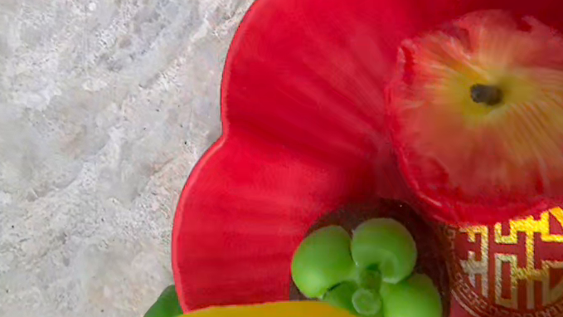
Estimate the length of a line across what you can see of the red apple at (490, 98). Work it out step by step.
Actual size ≈ 5.9 cm
Edges: (470, 14), (518, 214)
Apparent size = √((518 - 470)² + (214 - 14)²) = 206 px
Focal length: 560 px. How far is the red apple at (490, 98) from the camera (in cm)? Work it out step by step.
Distance = focal length · actual size / apparent size = 560 · 5.9 / 206 = 16.0 cm
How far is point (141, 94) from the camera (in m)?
0.310
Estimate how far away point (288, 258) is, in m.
0.242
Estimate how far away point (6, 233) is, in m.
0.350
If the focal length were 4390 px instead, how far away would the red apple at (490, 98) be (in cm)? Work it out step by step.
Distance = focal length · actual size / apparent size = 4390 · 5.9 / 206 = 125.7 cm
